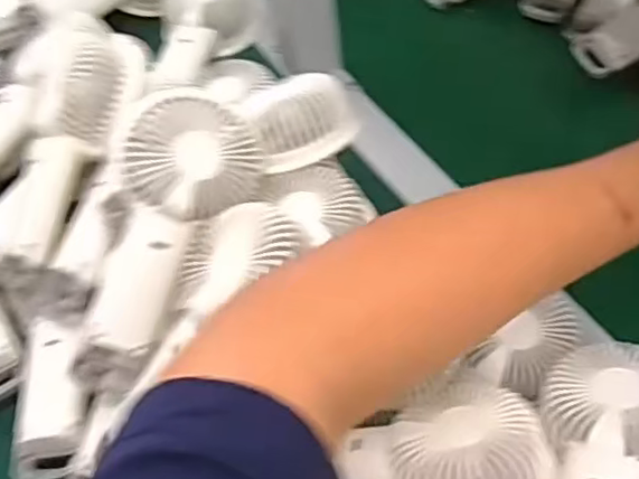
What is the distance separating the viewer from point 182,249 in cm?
42.3

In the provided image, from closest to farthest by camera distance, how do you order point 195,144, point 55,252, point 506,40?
1. point 195,144
2. point 55,252
3. point 506,40

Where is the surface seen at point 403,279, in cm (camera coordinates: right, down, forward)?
(3.2, 1.5, 26.5)

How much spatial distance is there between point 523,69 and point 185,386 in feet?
1.921

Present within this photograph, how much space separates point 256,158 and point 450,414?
7.58 inches

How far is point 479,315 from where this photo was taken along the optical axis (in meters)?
0.280

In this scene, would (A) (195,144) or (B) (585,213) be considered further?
(A) (195,144)

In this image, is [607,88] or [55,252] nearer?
[55,252]

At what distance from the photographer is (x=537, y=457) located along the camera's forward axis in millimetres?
353

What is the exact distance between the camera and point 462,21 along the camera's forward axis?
2.335 feet

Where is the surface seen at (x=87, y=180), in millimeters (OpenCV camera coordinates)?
(-159, -41, 496)

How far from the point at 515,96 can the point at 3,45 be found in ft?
1.603

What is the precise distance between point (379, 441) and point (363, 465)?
1.5 cm

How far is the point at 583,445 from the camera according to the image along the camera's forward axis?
359 millimetres

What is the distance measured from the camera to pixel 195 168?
0.418m

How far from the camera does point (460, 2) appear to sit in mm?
670

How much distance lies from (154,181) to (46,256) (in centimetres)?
11.0

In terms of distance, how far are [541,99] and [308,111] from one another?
34.4cm

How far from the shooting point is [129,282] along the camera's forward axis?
1.368ft

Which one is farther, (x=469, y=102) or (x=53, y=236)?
(x=469, y=102)

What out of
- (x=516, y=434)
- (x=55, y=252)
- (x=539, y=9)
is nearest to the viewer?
(x=516, y=434)

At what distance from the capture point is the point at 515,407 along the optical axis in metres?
0.368

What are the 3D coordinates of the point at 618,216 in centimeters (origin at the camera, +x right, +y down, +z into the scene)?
(13.3, -1.0, 30.7)
